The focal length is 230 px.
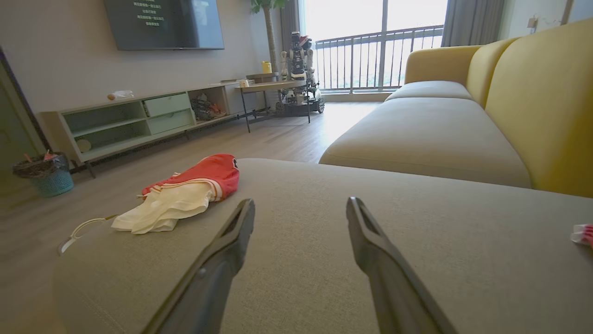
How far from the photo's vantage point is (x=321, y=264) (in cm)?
27.3

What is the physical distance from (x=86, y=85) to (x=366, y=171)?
243.0cm

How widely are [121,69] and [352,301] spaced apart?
8.832 ft

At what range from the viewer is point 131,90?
2105 millimetres

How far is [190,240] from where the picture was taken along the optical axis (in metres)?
0.345

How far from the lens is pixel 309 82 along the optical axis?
9.928 ft

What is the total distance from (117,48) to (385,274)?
2751 millimetres

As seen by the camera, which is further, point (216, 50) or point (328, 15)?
point (328, 15)

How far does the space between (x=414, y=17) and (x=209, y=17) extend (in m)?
2.853

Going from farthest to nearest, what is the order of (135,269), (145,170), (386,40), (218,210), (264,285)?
(386,40) > (145,170) > (218,210) > (135,269) > (264,285)

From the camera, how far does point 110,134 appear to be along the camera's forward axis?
191.1cm

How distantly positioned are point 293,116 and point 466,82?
1.988m

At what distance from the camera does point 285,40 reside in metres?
3.947

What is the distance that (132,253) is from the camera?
0.344m

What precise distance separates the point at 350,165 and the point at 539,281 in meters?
0.530

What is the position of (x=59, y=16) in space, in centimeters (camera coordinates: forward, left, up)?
(159.2, 180.1, 127.8)

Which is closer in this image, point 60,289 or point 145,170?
point 60,289

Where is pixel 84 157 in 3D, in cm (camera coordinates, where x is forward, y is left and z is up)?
(163.0, 156.8, 20.2)

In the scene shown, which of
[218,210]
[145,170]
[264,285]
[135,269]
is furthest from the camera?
[145,170]

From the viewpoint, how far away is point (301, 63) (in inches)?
116.46

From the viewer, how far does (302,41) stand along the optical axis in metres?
2.994

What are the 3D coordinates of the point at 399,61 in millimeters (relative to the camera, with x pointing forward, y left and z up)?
(3555, -1617, 1953)

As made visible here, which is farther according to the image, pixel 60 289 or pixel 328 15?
pixel 328 15
